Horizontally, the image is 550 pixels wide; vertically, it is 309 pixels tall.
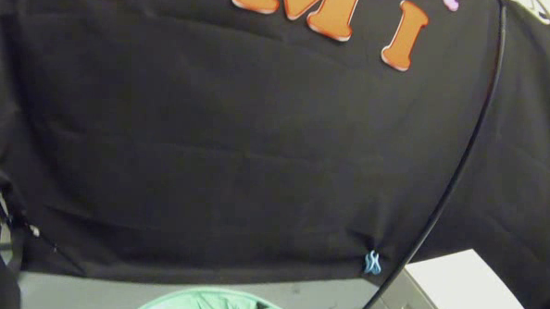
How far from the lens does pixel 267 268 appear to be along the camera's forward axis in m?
1.092

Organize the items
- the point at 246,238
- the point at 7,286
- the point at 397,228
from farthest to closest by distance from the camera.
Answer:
the point at 397,228 → the point at 246,238 → the point at 7,286

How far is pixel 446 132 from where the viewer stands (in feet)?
3.129

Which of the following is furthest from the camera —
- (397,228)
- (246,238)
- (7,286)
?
(397,228)

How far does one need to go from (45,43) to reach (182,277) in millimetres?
987

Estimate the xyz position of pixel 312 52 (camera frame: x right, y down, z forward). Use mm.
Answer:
(99, -286, 686)

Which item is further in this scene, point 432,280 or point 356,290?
point 356,290

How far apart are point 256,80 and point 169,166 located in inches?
13.31

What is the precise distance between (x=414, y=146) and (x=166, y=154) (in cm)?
78.0

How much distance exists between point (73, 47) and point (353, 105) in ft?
2.327

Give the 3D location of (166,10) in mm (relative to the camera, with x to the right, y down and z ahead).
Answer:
(-212, -375, 554)

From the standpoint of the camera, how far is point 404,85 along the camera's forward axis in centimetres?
80.5

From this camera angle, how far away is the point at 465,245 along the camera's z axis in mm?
1079

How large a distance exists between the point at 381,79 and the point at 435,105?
262mm

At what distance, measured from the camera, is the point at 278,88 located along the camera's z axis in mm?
715

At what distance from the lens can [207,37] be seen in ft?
2.010

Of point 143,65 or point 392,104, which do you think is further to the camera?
point 392,104

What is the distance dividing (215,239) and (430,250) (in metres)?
0.861

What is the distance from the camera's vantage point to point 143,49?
584 mm

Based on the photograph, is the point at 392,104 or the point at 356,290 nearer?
the point at 392,104

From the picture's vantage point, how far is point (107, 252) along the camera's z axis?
33.56 inches

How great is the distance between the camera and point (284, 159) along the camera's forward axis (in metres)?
0.830

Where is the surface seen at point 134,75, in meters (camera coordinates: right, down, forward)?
(-0.305, -0.221, 0.607)
